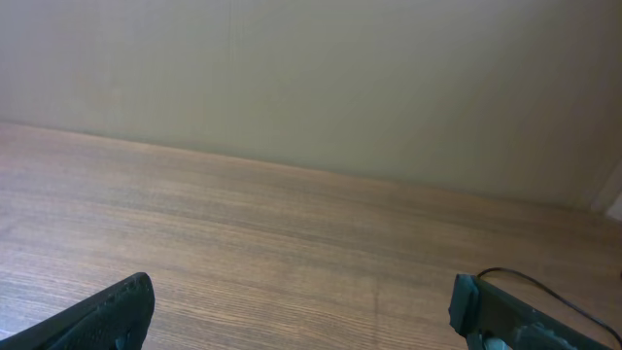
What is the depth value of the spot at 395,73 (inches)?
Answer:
22.1
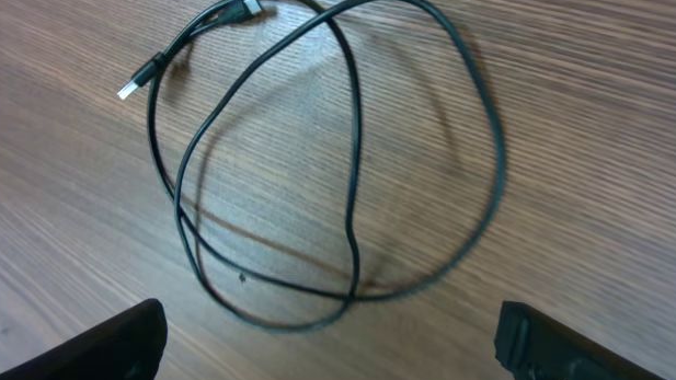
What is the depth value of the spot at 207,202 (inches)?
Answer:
9.0
